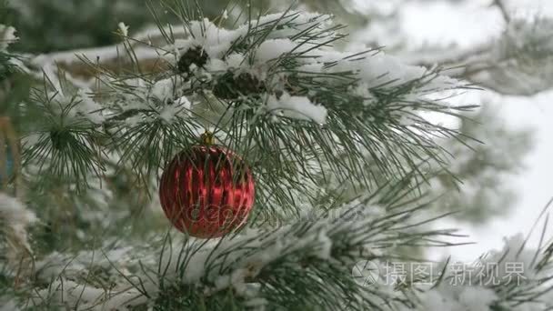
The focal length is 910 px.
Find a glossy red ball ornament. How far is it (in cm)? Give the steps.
Pixel: (206, 191)
Opposite edges: (159, 193), (255, 189)
Size in the image = √((255 - 159)² + (193 - 189)²) = 96 px
Real size ≈ 7.0 cm
Depth = focal length · real size / size in the image = 910 · 7.0 / 96 = 66.4 cm
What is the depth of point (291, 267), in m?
0.55
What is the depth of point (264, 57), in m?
0.61
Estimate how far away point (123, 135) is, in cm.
64.7
